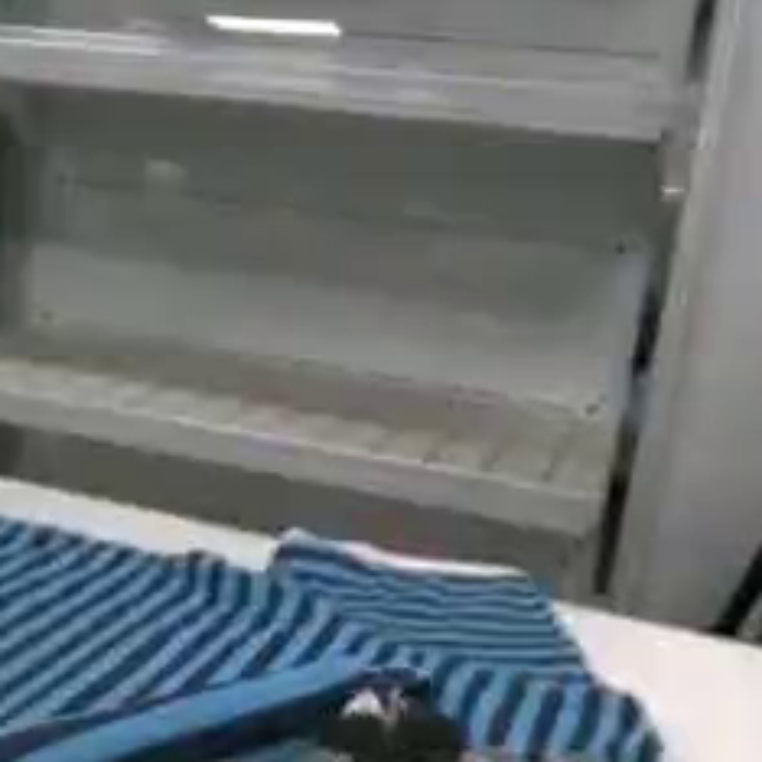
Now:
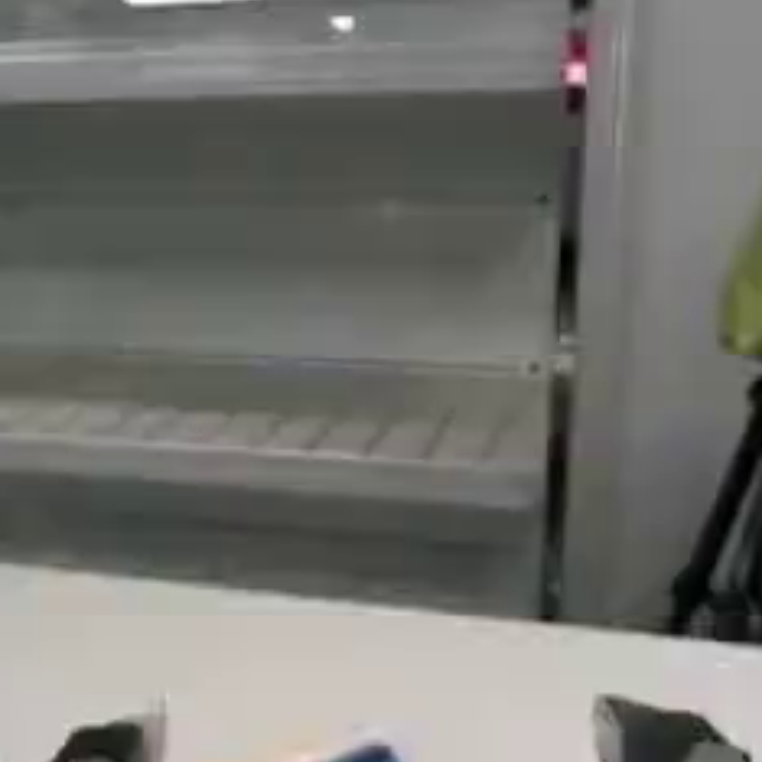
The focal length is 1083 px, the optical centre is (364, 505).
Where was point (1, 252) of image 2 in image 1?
[94, 235]
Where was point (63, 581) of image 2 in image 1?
[162, 527]
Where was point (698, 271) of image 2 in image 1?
[760, 338]
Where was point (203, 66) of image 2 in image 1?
[328, 80]
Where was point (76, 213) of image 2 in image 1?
[171, 207]
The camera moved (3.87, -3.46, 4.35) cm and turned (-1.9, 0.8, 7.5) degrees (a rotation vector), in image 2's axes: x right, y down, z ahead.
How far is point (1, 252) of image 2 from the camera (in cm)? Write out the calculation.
In image 1: (94, 235)
Lens distortion: small
Corrected for the turn = (94, 235) rotated by (1.9, -0.8, -7.5) degrees = (40, 235)
Parallax in x = 40 - 1 = 39 px
Pixels from centre = 40 - 364 = -324 px
Depth = (focal length × move right - pixels from centre × move ahead) / parallax = (1083 × 3.87 - (-324) × 4.35) / 39 = (4191.21 - (-1409.4)) / 39 = 5600.61 / 39 = 143.6 cm
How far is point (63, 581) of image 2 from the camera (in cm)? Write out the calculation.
In image 1: (162, 527)
Lens distortion: small
Corrected for the turn = (162, 527) rotated by (1.9, -0.8, -7.5) degrees = (149, 518)
Parallax in x = 149 - 63 = 86 px
Pixels from centre = 149 - 364 = -215 px
Depth = (focal length × move right - pixels from centre × move ahead) / parallax = (1083 × 3.87 - (-215) × 4.35) / 86 = (4191.21 - (-935.25)) / 86 = 5126.46 / 86 = 59.6 cm
